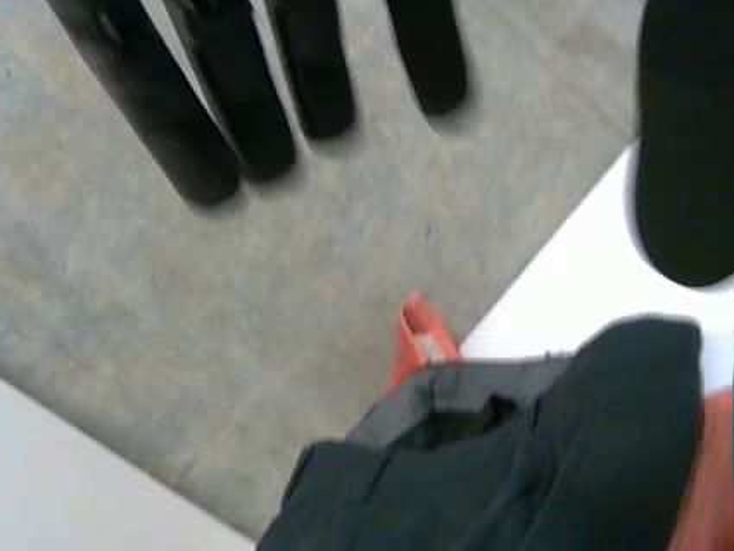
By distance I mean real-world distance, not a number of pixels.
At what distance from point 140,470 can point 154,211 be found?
0.27 m

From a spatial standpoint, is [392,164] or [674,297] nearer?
[674,297]

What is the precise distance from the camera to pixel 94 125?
59.5 cm

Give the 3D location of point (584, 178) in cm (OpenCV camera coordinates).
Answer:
(23.0, -10.2, 70.2)

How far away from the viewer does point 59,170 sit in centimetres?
60.1

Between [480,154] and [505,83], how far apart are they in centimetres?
7.3

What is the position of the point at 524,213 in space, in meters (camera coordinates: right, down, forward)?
(0.164, -0.065, 0.697)

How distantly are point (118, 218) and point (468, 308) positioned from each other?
0.35 m

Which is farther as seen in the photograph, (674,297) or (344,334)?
(344,334)

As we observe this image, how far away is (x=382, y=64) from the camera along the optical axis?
625 millimetres

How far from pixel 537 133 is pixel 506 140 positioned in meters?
0.03

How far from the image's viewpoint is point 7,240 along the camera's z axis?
60.9cm

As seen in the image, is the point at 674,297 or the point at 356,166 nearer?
the point at 674,297

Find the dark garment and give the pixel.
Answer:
[487,525]

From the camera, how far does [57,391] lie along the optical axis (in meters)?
0.66

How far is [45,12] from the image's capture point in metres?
0.56

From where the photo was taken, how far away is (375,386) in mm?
719

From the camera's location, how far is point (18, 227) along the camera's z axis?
23.94 inches
